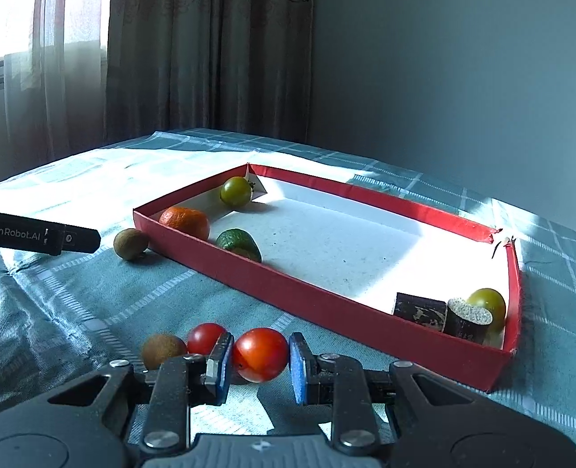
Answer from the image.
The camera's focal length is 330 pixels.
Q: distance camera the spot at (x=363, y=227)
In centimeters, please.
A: 34.8cm.
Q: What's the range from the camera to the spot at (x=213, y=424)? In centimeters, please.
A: 14.2cm.
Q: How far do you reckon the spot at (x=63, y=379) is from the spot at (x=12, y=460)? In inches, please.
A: 5.3in.
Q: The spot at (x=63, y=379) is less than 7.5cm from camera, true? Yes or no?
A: No.
